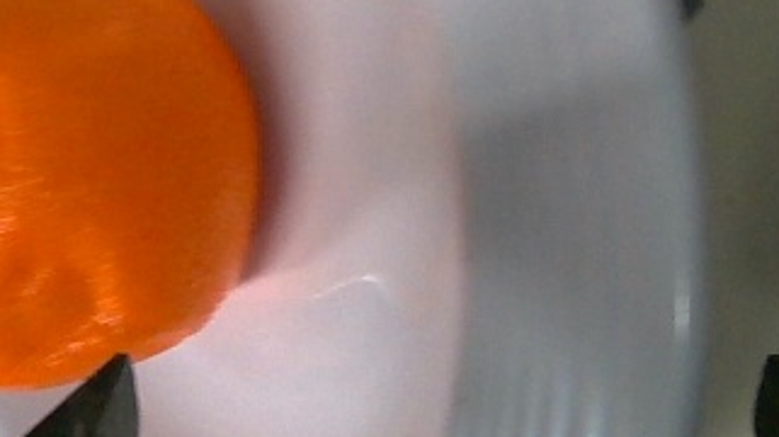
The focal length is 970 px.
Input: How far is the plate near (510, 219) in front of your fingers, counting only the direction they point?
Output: Looks like 10 millimeters.
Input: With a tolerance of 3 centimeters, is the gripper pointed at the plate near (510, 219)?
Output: Yes
